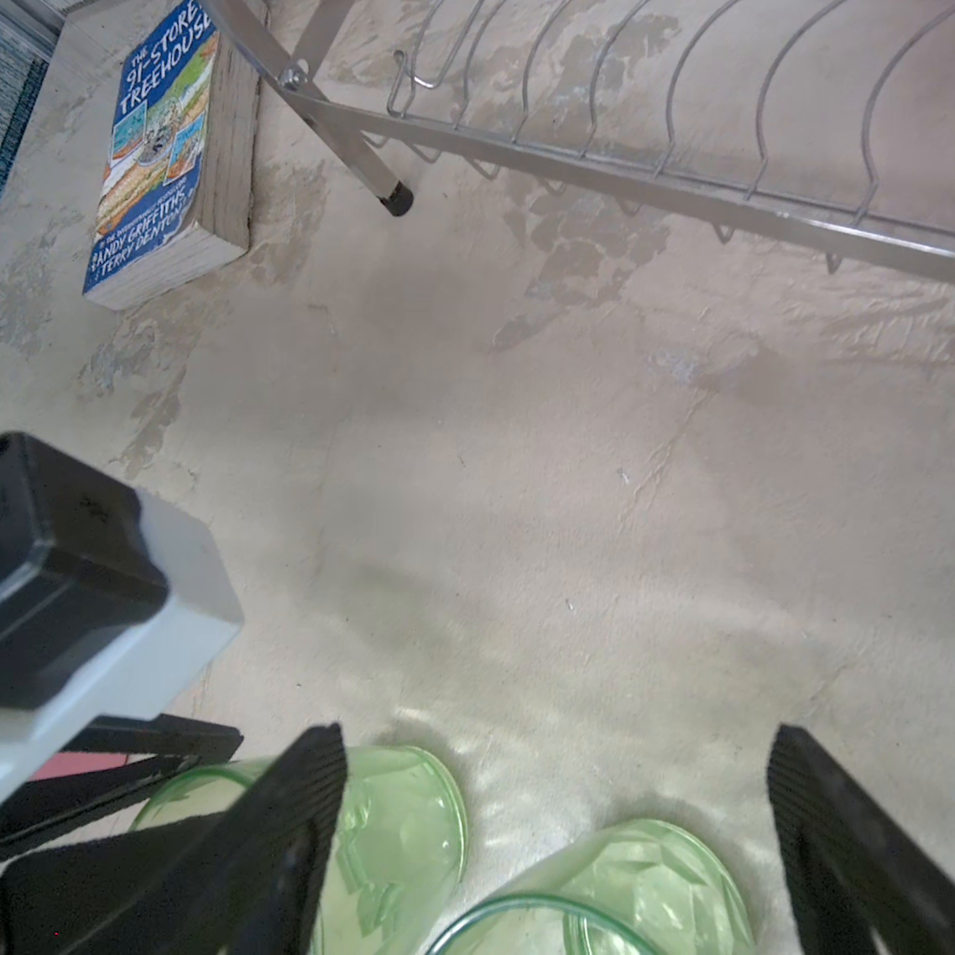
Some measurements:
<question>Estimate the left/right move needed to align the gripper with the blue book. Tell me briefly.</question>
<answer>Probably 23.1 centimetres to the left.</answer>
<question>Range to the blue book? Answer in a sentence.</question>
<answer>It's roughly 35.1 centimetres from the lens.</answer>
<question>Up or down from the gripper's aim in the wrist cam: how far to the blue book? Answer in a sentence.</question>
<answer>Go 6.0 centimetres up.</answer>
